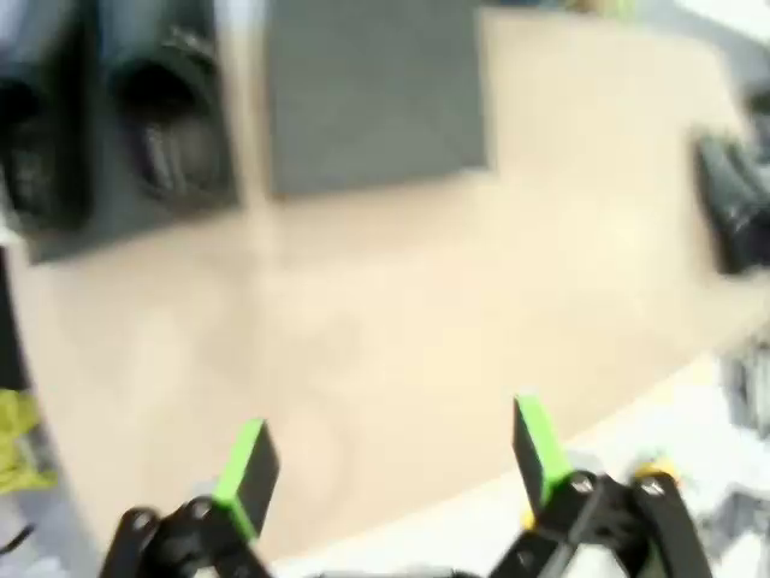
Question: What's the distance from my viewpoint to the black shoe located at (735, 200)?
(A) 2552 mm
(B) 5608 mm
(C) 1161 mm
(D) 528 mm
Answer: D

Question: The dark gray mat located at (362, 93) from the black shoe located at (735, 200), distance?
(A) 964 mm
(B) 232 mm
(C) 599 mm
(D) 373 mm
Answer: C

